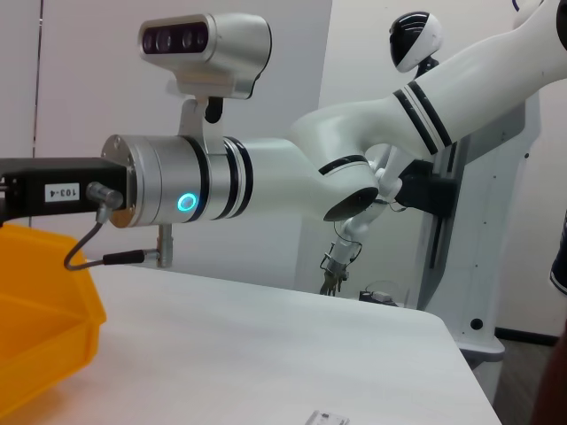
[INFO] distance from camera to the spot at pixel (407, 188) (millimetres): 1969
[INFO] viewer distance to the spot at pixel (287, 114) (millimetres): 760
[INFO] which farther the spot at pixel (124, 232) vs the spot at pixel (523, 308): spot at pixel (523, 308)
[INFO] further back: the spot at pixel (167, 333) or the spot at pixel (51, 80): spot at pixel (51, 80)
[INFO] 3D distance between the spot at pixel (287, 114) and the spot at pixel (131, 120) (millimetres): 224
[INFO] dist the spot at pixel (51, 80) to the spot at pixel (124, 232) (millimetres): 239
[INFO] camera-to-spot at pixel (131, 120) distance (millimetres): 778
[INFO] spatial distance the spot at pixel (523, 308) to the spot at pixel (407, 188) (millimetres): 1256
